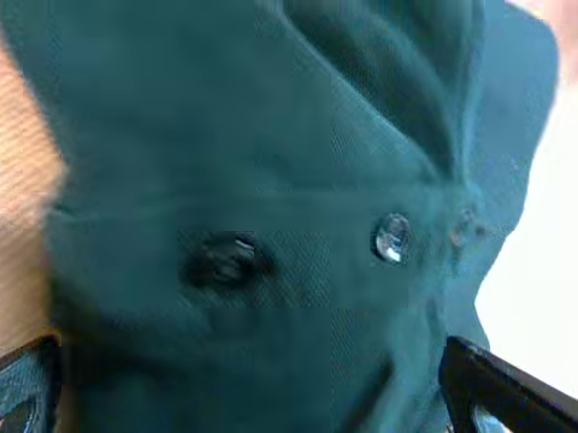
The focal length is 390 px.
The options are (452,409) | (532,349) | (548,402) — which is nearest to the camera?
(548,402)

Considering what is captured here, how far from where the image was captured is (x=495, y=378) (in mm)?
78

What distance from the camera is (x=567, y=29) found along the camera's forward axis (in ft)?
1.020

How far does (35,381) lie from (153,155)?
0.061m

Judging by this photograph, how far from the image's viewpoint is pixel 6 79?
9.8 centimetres

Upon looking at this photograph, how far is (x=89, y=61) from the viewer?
0.322 ft

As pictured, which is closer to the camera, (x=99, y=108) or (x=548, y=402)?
(x=548, y=402)

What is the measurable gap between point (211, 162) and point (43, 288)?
2.34 inches

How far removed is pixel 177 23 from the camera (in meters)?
0.104

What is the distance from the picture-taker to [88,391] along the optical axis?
101 millimetres

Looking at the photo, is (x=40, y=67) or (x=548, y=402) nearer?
(x=548, y=402)

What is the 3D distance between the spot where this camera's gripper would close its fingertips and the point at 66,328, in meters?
0.053

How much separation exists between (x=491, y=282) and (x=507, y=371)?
200mm

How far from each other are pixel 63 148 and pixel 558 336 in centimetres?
36.9

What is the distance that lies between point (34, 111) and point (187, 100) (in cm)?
4.3

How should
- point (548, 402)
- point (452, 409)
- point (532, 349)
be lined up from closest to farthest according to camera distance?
point (548, 402) → point (452, 409) → point (532, 349)

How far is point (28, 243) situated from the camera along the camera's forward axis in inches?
4.02

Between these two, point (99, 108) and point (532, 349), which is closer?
point (99, 108)

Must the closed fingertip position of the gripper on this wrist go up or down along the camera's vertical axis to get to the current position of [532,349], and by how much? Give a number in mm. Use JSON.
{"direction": "down", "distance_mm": 63}

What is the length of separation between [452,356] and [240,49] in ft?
0.317

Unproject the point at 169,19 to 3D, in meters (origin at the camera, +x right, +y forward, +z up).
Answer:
(-0.033, 0.103, 0.053)

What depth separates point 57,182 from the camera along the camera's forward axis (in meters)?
0.106

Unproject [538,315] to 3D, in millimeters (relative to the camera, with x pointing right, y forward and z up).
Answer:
(182, 300, -73)

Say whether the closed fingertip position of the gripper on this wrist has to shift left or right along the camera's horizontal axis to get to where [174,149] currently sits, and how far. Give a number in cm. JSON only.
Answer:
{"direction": "left", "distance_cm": 2.2}

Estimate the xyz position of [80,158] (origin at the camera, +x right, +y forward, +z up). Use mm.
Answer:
(-58, 103, 16)

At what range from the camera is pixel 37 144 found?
103 mm

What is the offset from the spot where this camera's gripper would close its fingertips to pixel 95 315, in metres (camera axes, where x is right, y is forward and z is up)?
(-0.041, 0.003, 0.008)
